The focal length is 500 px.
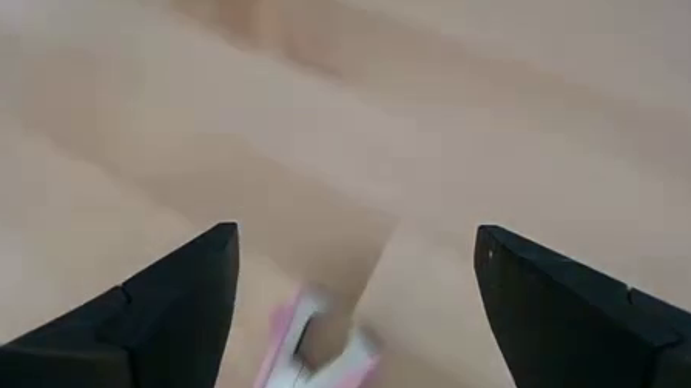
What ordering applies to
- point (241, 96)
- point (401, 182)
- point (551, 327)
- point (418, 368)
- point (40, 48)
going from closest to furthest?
point (551, 327) < point (418, 368) < point (401, 182) < point (241, 96) < point (40, 48)

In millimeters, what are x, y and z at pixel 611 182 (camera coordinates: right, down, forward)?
(115, -5, 224)

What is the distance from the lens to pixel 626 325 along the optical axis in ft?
0.22

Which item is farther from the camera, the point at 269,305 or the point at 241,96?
the point at 241,96

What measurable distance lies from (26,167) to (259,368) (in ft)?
0.54

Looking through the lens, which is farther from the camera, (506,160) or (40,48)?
(40,48)

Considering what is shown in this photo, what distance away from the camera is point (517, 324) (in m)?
0.09

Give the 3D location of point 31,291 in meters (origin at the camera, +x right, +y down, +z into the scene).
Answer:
(-0.154, 0.048, 0.238)

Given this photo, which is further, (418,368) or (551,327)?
(418,368)

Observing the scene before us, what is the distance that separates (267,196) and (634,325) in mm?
187

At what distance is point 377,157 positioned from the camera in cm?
23.8

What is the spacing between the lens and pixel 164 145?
0.824ft

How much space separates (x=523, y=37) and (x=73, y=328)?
24.0 cm

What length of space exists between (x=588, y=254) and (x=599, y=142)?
2.02 inches

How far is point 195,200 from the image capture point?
24.1 centimetres

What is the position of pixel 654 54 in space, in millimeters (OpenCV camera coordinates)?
(144, -65, 237)

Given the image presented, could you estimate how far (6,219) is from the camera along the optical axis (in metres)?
0.25

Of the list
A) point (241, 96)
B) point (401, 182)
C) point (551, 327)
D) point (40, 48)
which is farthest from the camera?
point (40, 48)

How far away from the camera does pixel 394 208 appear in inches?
9.08

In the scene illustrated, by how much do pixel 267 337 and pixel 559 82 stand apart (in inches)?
7.01

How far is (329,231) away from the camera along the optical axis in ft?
0.76

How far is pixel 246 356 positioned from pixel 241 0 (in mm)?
185

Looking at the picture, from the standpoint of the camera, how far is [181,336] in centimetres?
7.2
